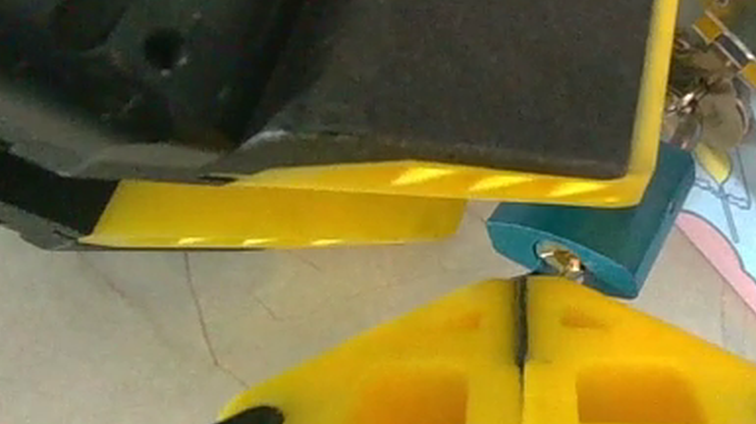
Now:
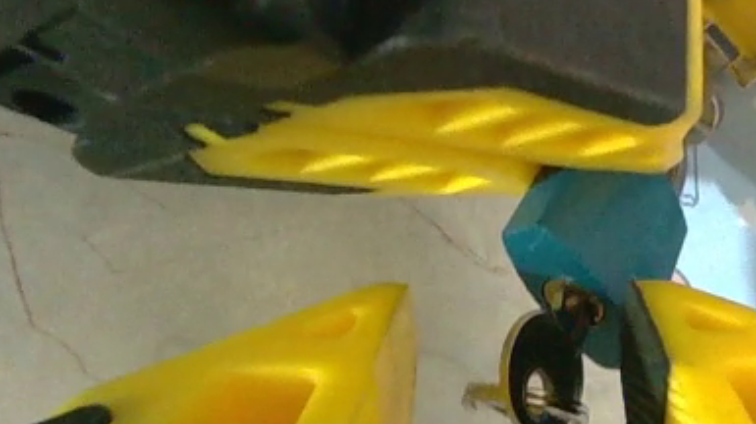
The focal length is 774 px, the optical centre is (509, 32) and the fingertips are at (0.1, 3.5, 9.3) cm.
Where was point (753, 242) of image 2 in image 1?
out of view
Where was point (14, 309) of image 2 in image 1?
[203, 353]
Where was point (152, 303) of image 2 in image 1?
[305, 344]
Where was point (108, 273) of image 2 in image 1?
[272, 321]
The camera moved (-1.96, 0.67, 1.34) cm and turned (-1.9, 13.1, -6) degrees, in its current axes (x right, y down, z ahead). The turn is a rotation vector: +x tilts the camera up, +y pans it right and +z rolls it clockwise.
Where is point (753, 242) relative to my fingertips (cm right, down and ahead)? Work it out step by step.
Same point in image 1: out of view, so can't triangulate
Estimated depth ≈ 13.2 cm
Right of the camera = (x − centre x) × depth / focal length = (753 − 509) × 13.2 / 774 = 4.2 cm
Down from the camera = (y − centre y) × depth / focal length = (242 − 32) × 13.2 / 774 = 3.6 cm
Offset = (right, down, depth) − fingertips = (4.2, 3.6, 13.2) − (0.1, 3.5, 9.3) = (4.1, 0.1, 3.9) cm
Between the fingers? no
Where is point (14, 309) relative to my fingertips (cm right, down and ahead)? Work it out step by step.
Same point in image 1: (203, 353)
Lens distortion: small
With the camera's turn undone = (203, 353) rotated by (1.9, -13.1, 6) degrees = (-57, 317)
Parallax in x = -57 − 14 = -71 px
Pixels from centre = -57 − 509 = -566 px
Depth = (focal length × move right − pixels from centre × move ahead) / parallax = (774 × (-1.96) − (-566) × 1.34) / (-71) = (-1517.04 − (-758.44)) / (-71) = -758.6 / (-71) = 10.7 cm
Right of the camera = (x − centre x) × depth / focal length = (14 − 509) × 10.7 / 774 = -6.8 cm
Down from the camera = (y − centre y) × depth / focal length = (309 − 32) × 10.7 / 774 = 3.8 cm
Offset = (right, down, depth) − fingertips = (-6.8, 3.8, 10.7) − (0.1, 3.5, 9.3) = (-6.9, 0.3, 1.4) cm
Between the fingers? no
